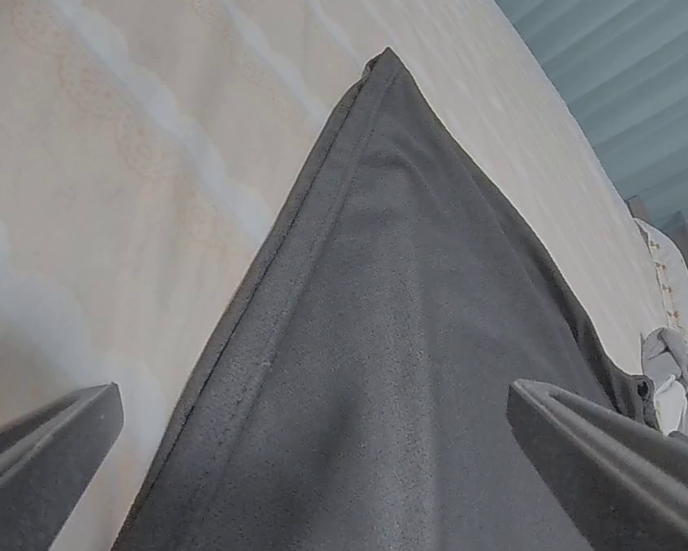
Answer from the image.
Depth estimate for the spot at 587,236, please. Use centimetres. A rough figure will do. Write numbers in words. Fifty-seven centimetres.
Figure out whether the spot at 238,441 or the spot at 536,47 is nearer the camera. The spot at 238,441.
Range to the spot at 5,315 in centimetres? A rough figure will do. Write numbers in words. Eight centimetres.
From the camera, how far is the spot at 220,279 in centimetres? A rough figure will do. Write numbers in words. Thirteen centimetres.
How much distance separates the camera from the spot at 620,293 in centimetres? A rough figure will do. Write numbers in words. Sixty-three centimetres.
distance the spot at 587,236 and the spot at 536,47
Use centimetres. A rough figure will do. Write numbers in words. One hundred eight centimetres.
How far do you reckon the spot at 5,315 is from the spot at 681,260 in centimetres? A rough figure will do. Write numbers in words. One hundred sixty-eight centimetres.
